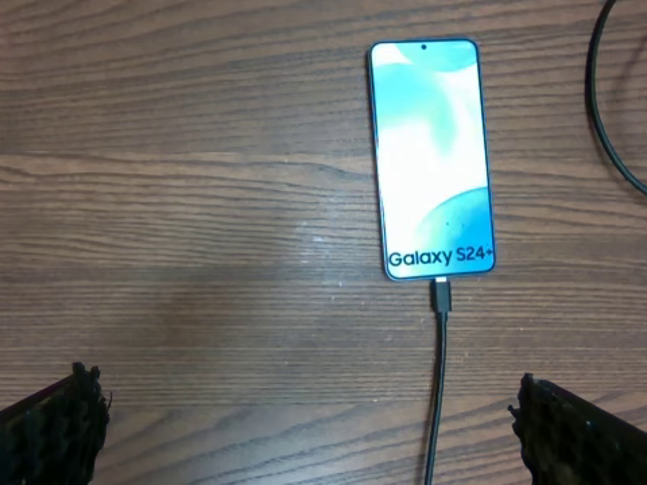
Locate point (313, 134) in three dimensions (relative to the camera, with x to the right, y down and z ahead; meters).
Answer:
(-0.007, -0.072, 0.291)

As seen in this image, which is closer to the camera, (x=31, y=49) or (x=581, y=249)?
(x=31, y=49)

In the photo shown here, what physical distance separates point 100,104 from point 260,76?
10.5 cm

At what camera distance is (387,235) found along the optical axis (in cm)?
28.7

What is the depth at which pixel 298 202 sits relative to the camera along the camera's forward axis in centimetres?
28.8

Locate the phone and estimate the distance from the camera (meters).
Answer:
(433,159), 0.291 meters

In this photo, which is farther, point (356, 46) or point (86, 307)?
point (356, 46)

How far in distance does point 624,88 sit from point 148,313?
1.199 feet

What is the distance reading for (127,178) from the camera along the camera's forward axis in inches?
10.91

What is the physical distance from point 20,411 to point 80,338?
0.23 meters

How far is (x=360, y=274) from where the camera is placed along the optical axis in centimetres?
29.1

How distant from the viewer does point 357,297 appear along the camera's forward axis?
0.29 m

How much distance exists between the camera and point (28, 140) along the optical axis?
0.891ft

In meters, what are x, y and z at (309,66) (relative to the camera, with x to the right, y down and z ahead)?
(-0.010, -0.117, 0.292)

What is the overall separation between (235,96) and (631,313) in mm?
313

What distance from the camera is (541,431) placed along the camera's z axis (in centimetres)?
8.8

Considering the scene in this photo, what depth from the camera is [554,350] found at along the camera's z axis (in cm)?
30.4
